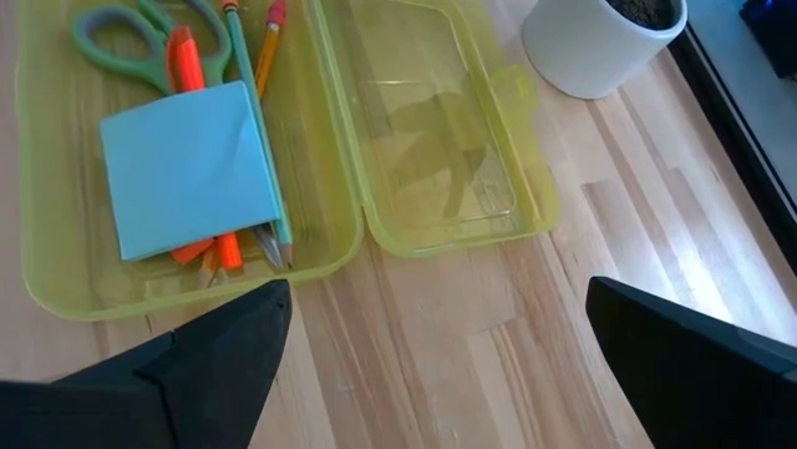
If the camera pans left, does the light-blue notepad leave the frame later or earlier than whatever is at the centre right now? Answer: later
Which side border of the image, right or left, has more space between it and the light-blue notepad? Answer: right
